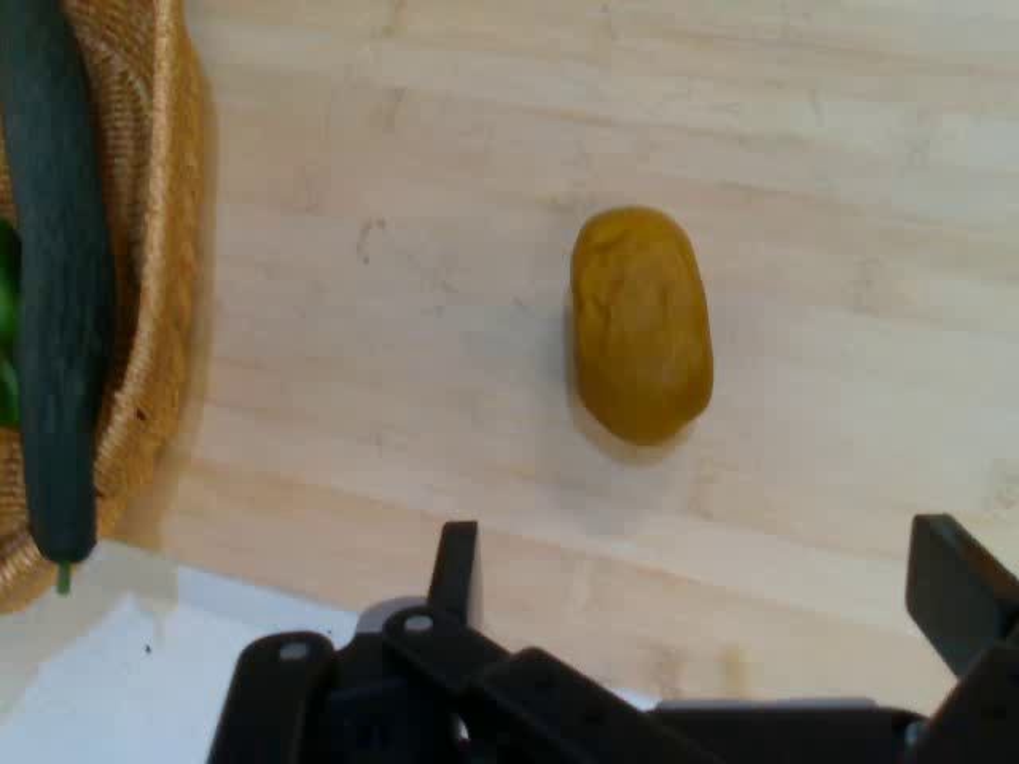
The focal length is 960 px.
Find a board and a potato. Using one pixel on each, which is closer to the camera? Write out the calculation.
Board: pixel (398, 207), depth ~ 45.8 cm
Potato: pixel (640, 325), depth ~ 35.1 cm
Depths: 35.1 < 45.8
Closer: potato
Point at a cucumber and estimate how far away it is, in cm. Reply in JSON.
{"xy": [62, 287], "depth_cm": 38.8}
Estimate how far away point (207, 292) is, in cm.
46.5
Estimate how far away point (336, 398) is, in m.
0.437
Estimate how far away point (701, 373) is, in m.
0.350
